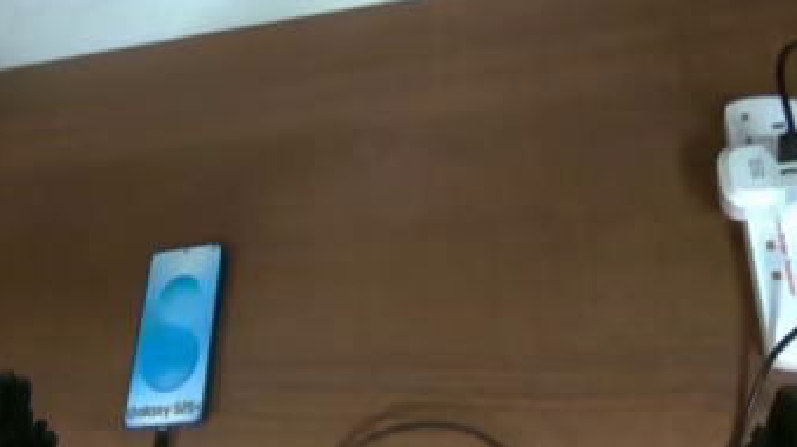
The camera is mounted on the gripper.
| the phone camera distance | 65.7 cm |
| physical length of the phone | 15.6 cm |
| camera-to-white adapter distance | 53.4 cm |
